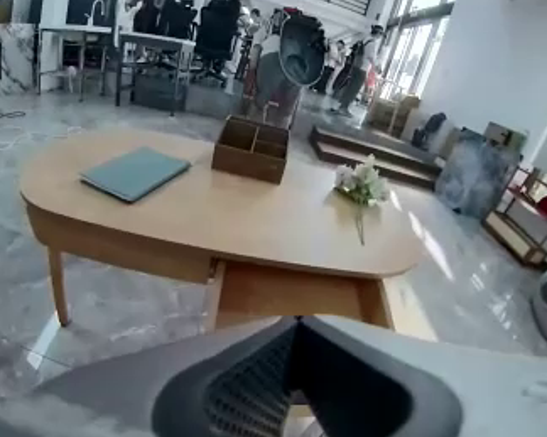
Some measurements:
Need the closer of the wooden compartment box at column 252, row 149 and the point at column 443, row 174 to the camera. The wooden compartment box at column 252, row 149.
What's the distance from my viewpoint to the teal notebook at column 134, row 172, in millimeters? 529 millimeters.
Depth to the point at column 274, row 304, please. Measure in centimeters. 50.4 centimeters.
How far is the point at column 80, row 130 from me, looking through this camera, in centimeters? 167.4 centimeters.
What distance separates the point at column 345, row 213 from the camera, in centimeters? 63.5 centimeters.
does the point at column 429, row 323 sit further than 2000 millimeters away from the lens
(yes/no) No.
